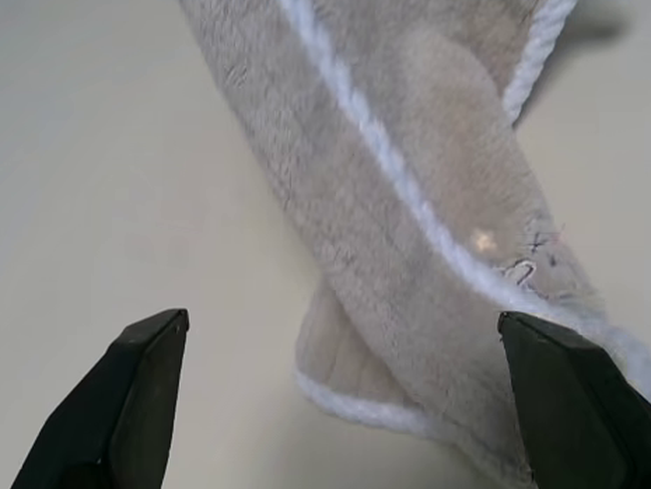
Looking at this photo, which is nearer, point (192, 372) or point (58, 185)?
point (192, 372)

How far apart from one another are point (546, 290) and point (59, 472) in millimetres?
170

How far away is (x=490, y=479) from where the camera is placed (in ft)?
0.606

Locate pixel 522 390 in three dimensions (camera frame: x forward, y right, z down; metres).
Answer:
(0.115, 0.041, 0.030)

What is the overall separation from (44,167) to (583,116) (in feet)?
1.247

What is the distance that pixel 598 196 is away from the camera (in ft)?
0.728

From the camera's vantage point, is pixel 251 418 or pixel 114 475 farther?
pixel 251 418

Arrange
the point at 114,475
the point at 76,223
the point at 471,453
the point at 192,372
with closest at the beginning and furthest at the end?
1. the point at 114,475
2. the point at 471,453
3. the point at 192,372
4. the point at 76,223

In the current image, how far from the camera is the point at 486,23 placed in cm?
24.3

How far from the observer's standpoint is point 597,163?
0.230m

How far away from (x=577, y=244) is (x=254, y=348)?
142 mm

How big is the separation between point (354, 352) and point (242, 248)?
0.092 m

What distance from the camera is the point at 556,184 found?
0.762 ft

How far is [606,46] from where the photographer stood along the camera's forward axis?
259 mm

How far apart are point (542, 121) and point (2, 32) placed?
2.119 ft

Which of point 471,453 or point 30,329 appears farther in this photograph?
point 30,329

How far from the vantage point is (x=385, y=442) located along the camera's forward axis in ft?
0.671

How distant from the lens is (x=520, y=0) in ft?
0.783

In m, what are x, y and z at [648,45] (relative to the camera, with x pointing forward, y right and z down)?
(0.251, 0.140, -0.086)

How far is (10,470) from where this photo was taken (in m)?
0.275

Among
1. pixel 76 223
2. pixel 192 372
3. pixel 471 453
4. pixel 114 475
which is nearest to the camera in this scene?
pixel 114 475

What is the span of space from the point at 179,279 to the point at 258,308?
5.9 centimetres

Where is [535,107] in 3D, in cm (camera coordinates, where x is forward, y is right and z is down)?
(25.7, 9.4, -6.2)
